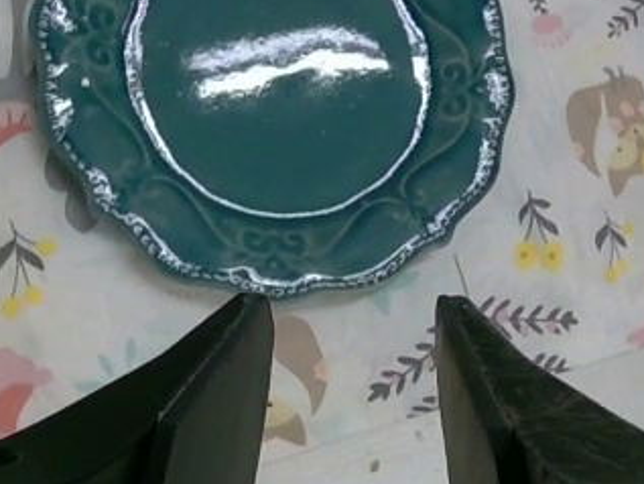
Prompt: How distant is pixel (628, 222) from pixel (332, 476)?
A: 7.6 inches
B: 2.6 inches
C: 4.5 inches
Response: A: 7.6 inches

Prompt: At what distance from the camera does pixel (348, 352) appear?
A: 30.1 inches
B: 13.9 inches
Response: B: 13.9 inches

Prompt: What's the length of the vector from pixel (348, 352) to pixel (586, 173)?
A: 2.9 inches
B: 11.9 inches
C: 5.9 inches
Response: C: 5.9 inches

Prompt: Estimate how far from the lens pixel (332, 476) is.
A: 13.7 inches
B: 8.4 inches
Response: A: 13.7 inches

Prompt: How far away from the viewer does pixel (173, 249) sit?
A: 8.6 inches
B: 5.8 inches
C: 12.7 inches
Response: C: 12.7 inches

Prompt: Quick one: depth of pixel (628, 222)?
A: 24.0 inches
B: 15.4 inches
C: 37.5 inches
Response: B: 15.4 inches

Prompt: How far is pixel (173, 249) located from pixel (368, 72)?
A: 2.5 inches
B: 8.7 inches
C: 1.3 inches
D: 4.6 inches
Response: D: 4.6 inches

